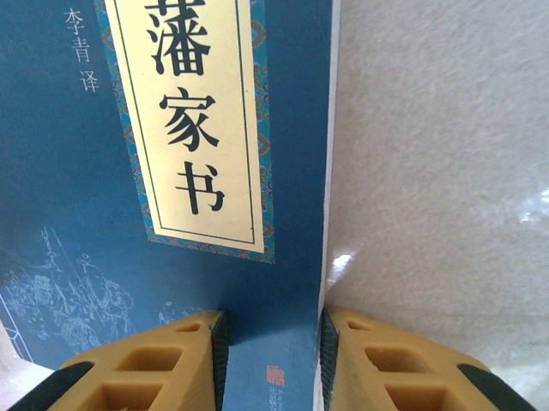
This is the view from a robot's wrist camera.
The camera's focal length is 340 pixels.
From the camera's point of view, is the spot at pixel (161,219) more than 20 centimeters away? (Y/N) N
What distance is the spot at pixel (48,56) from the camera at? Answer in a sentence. Seen from the camera, the spot at pixel (48,56) lies at a depth of 7.3 centimeters.
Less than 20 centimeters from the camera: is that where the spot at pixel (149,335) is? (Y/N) Y
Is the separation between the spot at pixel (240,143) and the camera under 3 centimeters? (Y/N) N
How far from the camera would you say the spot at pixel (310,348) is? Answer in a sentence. The camera sees the spot at pixel (310,348) at a depth of 8.6 centimeters.
